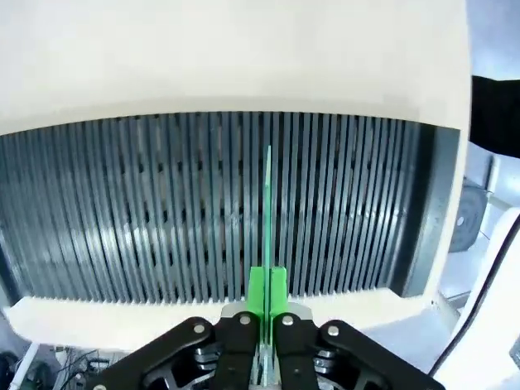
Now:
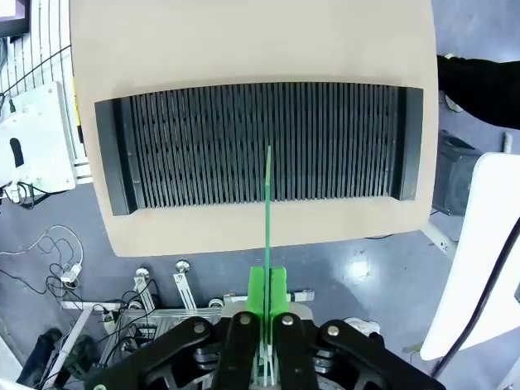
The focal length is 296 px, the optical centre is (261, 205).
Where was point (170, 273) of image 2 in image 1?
hidden
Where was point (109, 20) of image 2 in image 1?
out of view
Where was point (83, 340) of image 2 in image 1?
[37, 366]
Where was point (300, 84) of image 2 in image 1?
[253, 114]
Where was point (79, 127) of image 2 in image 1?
out of view
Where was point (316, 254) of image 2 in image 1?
hidden
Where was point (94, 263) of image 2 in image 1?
hidden
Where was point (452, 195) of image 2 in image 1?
hidden
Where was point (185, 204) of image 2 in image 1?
[81, 296]
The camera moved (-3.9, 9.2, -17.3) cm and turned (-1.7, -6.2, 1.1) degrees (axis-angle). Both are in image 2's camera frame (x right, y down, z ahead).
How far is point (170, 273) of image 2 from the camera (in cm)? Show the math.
In image 1: hidden, so can't triangulate
Depth ≈ 156.4 cm
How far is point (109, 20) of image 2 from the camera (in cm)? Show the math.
In image 1: out of view, so can't triangulate
Depth ≈ 35.5 cm
